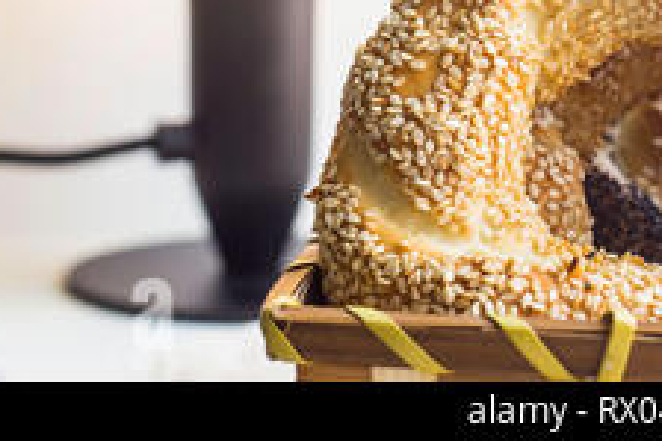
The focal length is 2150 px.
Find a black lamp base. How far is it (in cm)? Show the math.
Location: (169, 282)
Endpoints: (69, 276), (267, 288)
Size in pixels = sqrt((267 - 69)^2 + (288 - 276)^2) = 198 px
Real size ≈ 6.1 cm
Distance from the camera = focal length * real size / size in pixels = 2150 * 6.1 / 198 = 66.2 cm
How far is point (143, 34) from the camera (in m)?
0.780
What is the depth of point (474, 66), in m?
0.427
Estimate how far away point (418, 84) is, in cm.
42.9
